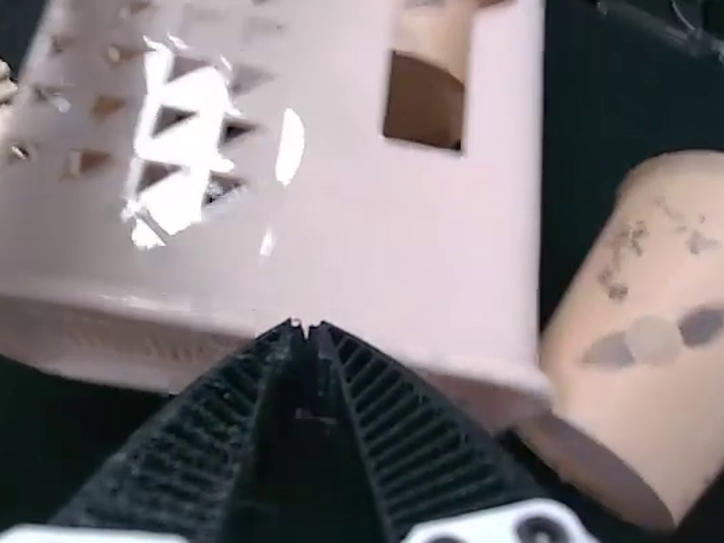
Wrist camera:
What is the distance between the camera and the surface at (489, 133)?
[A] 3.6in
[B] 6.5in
B
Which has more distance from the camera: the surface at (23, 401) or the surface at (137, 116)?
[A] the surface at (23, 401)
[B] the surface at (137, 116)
A
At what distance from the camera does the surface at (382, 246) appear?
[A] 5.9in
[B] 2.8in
A
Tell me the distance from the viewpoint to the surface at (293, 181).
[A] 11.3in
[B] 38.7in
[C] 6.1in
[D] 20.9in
C
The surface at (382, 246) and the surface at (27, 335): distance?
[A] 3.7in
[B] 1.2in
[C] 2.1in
A
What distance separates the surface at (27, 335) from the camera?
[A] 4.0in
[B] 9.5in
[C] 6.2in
C
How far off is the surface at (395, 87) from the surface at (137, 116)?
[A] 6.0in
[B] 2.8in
B
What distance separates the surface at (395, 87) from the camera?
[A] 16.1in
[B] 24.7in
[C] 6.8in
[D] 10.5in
C
